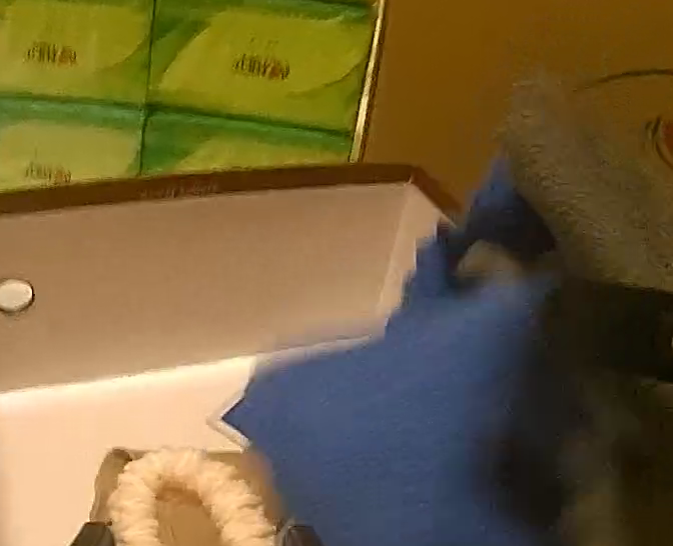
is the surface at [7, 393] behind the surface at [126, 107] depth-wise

No.

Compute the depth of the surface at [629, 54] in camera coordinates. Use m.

0.367 meters.

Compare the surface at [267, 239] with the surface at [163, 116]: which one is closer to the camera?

The surface at [267, 239].

